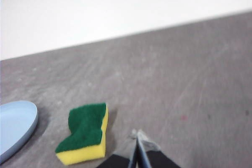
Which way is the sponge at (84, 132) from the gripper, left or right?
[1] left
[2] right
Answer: [1] left
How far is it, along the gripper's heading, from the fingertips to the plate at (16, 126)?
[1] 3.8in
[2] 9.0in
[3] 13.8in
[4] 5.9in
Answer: [2] 9.0in
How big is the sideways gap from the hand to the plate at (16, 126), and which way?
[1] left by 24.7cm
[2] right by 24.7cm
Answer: [1] left by 24.7cm
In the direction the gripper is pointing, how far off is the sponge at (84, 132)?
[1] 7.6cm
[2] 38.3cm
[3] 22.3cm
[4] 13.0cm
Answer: [4] 13.0cm
